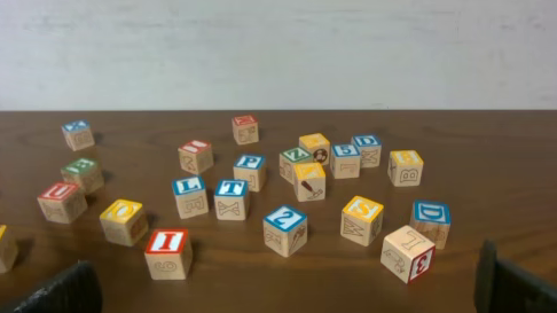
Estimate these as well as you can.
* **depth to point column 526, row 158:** 47.5 centimeters
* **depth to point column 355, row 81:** 60.1 centimeters
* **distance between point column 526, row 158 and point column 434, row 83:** 18.5 centimeters
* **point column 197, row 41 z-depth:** 58.2 centimeters
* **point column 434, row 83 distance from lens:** 59.6 centimeters
